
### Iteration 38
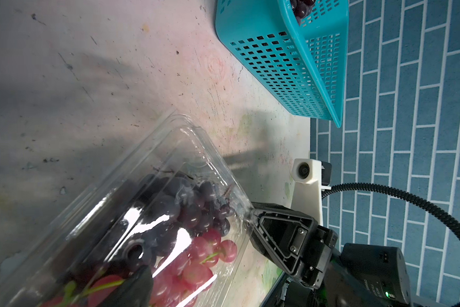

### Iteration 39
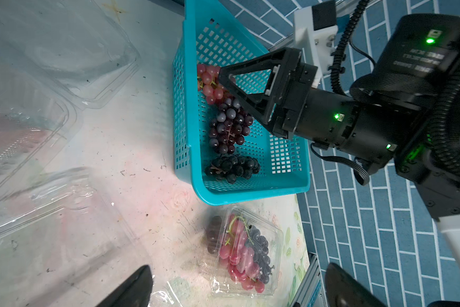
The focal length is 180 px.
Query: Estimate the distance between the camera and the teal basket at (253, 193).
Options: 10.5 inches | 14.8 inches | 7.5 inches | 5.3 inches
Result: 10.5 inches
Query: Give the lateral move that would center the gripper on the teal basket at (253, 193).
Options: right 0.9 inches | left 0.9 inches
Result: right 0.9 inches
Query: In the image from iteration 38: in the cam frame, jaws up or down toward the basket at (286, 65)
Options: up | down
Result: up
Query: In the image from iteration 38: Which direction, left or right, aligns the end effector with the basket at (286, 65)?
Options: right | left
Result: right
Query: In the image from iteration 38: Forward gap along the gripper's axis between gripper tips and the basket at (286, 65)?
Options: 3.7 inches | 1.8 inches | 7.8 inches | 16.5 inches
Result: 7.8 inches
